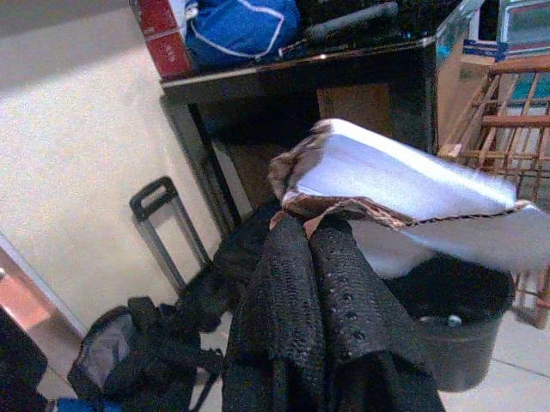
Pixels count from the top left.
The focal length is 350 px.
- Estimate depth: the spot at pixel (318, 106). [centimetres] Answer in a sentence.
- From where the picture was taken, the spot at pixel (318, 106) is about 89.3 centimetres away.
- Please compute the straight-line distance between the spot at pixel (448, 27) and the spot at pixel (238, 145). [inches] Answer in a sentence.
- In the real scene, the spot at pixel (448, 27) and the spot at pixel (238, 145) are separated by 25.8 inches, point to point.
